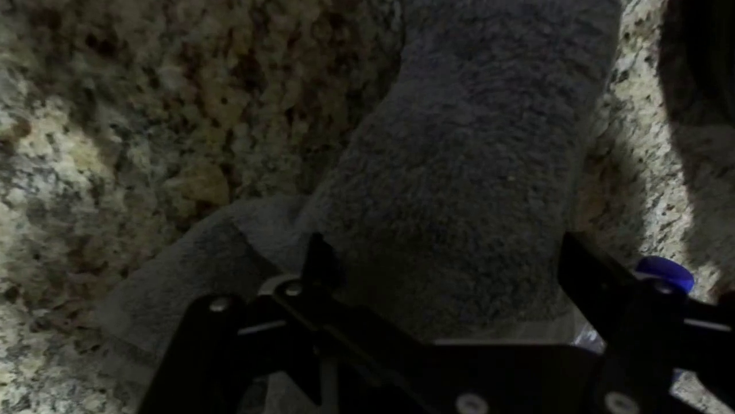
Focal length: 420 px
Q1. Point (84, 233) is how far from the camera (cm)? Format: JSON
A1. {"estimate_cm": 19.6}

Q2. Please give distance of the bench at (172, 115) from point (510, 313). (Unit: cm) Format: JSON
A2. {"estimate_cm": 15.6}

Q3. Depth reading at point (575, 99) (cm)? Format: JSON
A3. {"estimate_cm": 12.8}

Q4. Find the distance between the bench at (172, 115) and the camera. (Unit: cm) Format: JSON
A4. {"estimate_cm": 18.0}

Q5. need distance point (474, 398) to point (164, 153)
(Unit: cm) Format: JSON
A5. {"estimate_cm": 16.9}

Q6. Of the two, point (450, 227) and point (474, 398), which is closest to the camera? Format: JSON
A6. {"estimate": "point (474, 398)"}

Q7. quick q: point (510, 313) under 7.7 cm from the cam? Format: JSON
A7. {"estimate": false}

